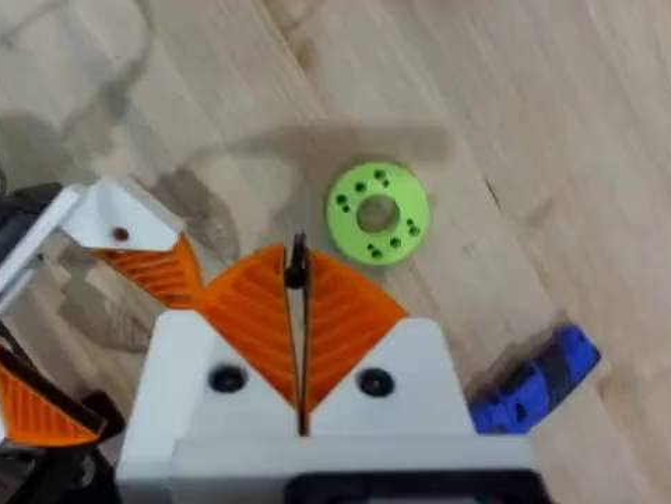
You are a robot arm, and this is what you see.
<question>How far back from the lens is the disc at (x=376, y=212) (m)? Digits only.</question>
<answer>0.457</answer>
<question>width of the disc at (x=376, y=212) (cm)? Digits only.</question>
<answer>8.8</answer>
